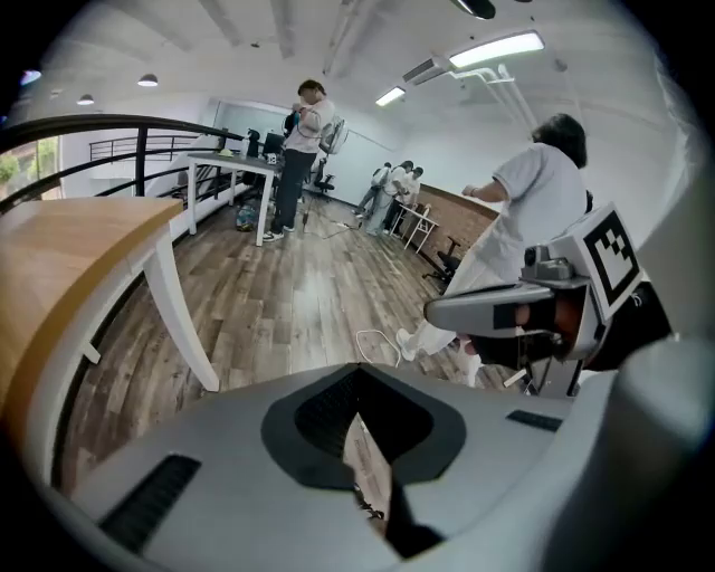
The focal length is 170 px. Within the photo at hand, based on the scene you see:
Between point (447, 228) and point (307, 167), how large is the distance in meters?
2.745

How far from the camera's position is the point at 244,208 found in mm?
1514

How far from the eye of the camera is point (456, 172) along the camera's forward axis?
270.3 cm

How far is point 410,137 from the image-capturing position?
3.924 m

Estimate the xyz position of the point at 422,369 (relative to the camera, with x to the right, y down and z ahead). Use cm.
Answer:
(47.6, 64.2, 109.3)

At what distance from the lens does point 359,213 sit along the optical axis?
443.4 cm

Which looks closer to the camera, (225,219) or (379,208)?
(225,219)

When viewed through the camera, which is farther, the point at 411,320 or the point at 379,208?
the point at 379,208

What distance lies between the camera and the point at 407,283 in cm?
215.1

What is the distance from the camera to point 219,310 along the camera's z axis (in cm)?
83.8

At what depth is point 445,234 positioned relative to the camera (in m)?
3.061

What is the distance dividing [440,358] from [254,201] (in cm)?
330.5

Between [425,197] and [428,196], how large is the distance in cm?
10.7

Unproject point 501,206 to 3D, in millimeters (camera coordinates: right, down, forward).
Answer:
(2231, -1171, 2003)

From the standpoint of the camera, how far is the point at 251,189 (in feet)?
8.880

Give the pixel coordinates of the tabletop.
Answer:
(55,258)

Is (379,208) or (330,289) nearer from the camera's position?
(330,289)

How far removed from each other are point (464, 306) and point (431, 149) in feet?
15.748
